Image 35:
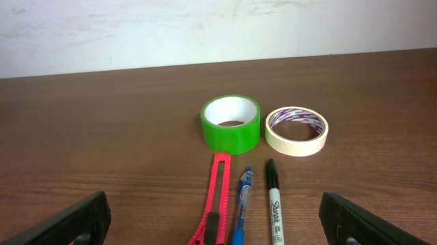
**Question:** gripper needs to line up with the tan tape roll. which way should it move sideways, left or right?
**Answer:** right

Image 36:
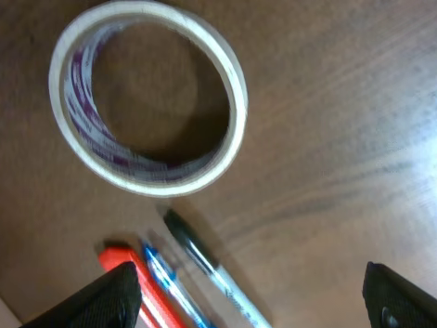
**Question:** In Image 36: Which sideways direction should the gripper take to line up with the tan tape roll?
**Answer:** left

